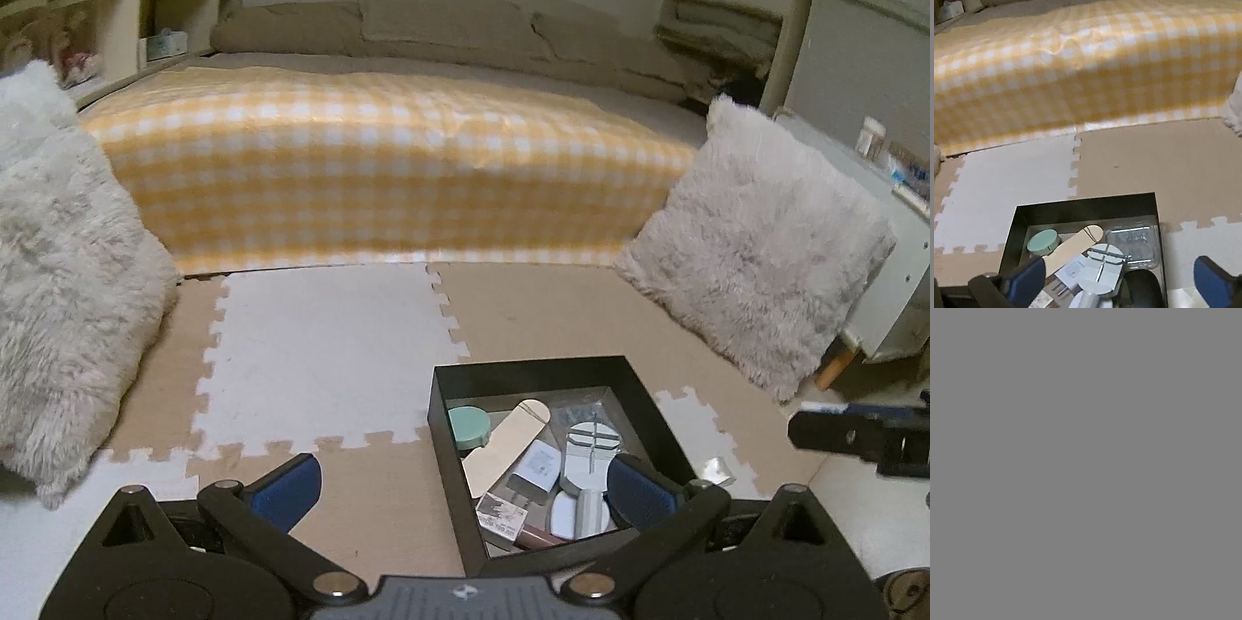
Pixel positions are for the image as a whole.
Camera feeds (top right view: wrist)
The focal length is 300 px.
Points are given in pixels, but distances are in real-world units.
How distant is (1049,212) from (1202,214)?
0.747 ft

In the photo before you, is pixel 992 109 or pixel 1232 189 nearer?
pixel 1232 189

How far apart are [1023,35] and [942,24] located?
34.43 inches

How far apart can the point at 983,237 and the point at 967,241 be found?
0.112ft

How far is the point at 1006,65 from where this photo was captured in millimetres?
551

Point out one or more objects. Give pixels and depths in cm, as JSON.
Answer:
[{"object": "black box", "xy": [1019, 229], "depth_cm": 41.3}, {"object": "foam floor mat", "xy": [1196, 165], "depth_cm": 50.8}]

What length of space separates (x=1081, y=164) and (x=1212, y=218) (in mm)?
270

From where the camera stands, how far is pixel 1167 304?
0.26m

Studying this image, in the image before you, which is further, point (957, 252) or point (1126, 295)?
point (957, 252)

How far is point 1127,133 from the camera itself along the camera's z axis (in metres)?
0.63

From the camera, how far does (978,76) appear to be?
562mm

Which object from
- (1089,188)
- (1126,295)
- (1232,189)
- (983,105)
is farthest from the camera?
(983,105)

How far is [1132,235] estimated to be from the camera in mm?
410

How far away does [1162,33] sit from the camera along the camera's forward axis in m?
0.51

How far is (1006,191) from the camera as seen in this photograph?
56.1 centimetres

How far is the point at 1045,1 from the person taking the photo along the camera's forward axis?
1346 mm

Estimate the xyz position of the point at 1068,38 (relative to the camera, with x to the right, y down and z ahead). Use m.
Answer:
(-0.041, -0.221, 0.540)

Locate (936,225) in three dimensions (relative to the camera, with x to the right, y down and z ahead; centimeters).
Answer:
(-30.4, 13.1, 52.8)
